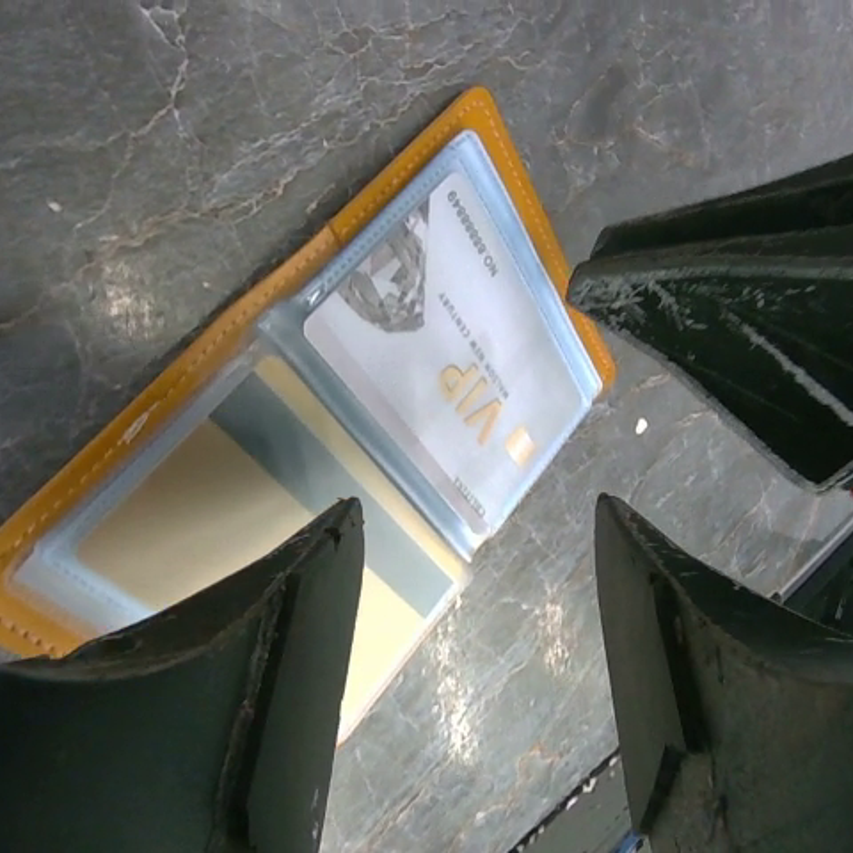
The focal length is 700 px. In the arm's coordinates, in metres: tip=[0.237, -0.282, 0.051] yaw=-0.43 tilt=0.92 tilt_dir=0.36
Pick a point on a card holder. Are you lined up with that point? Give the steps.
Card holder: at (143, 514)
Going straight down, the gripper lands at: (386, 482)
Error right in the image ≈ -0.054 m
Error up in the image ≈ 0.004 m
Image right, in the arm's axes = (cos(yaw), sin(yaw)) = (cos(-0.43), sin(-0.43)) = (0.909, -0.417)
Image up, in the arm's axes = (-sin(yaw), cos(yaw)) = (0.417, 0.909)
Move = error right * image right + error up * image up = -0.054 * (0.909, -0.417) + 0.004 * (0.417, 0.909) = (-0.047, 0.026) m
New position = tip + move = (0.237, -0.282) + (-0.047, 0.026) = (0.190, -0.256) m
Distance to move = sqrt((-0.047)^2 + 0.026^2) = 0.054 m
Lined up (within 0.02 m)? 0.054 >= 0.02, so no
